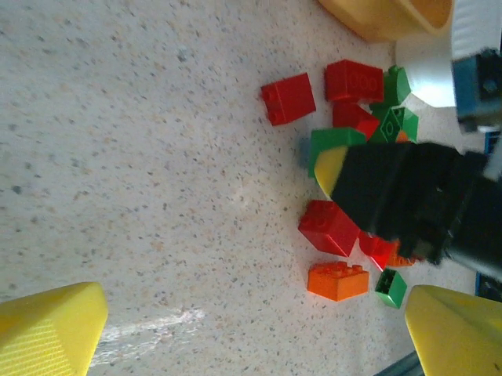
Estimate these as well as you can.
Operator: Is the green lego at x=391, y=286 closer to the right or left edge of the photo?
Robot: Right.
Operator: Trimming the picture strip by strip from its top, does the green lego at x=391, y=286 survive longer than the red cube at x=353, y=81?
Robot: Yes.
